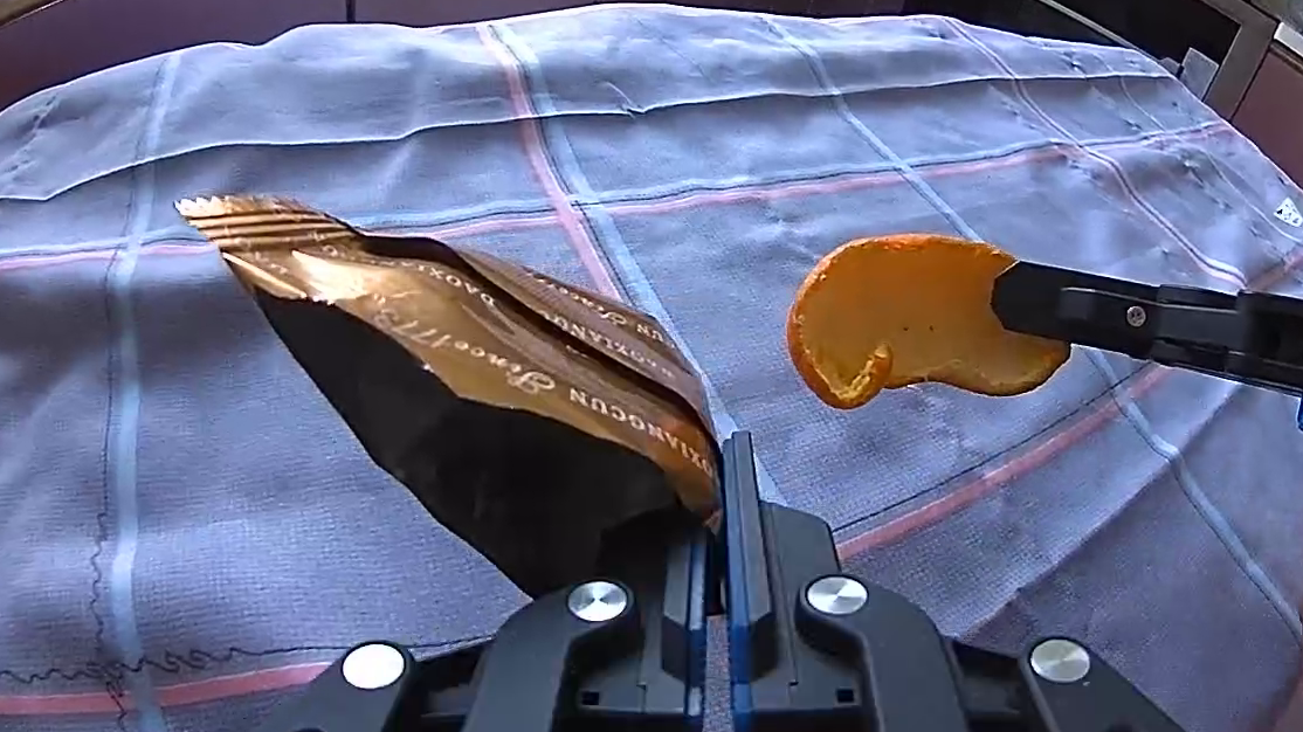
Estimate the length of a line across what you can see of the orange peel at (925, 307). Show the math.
Real span ≈ 3.7 cm
Endpoints: (919, 234), (931, 380)
Span in pixels = sqrt((931 - 919)^2 + (380 - 234)^2) = 146 px
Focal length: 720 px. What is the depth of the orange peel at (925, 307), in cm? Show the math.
Distance from the camera = focal length * real span / span in pixels = 720 * 3.7 / 146 = 18.2 cm
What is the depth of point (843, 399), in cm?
16.0
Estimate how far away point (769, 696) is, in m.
0.067
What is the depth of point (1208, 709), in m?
0.153
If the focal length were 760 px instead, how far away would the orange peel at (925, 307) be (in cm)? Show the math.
Distance from the camera = focal length * real span / span in pixels = 760 * 3.7 / 146 = 19.3 cm
